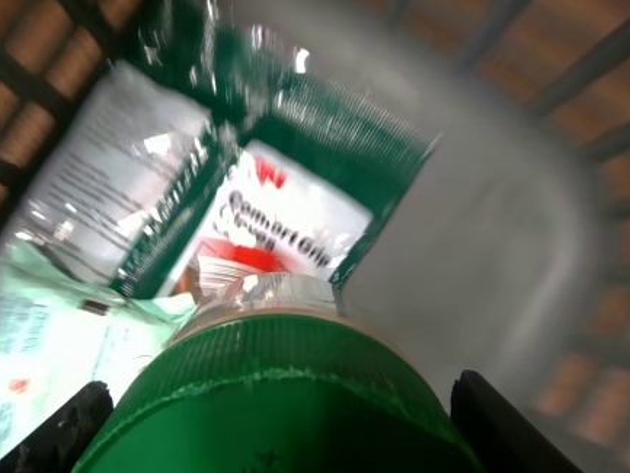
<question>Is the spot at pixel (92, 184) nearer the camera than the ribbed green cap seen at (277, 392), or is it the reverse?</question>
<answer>The ribbed green cap seen at (277, 392)</answer>
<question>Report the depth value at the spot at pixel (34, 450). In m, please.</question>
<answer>0.063 m</answer>
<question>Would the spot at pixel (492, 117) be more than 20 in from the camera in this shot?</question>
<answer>No</answer>
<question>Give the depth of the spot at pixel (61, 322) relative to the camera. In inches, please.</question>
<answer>6.7 in</answer>
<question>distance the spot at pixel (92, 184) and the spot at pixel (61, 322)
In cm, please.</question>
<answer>6.0 cm</answer>
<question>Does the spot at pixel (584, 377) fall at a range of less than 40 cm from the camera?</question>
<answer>Yes</answer>
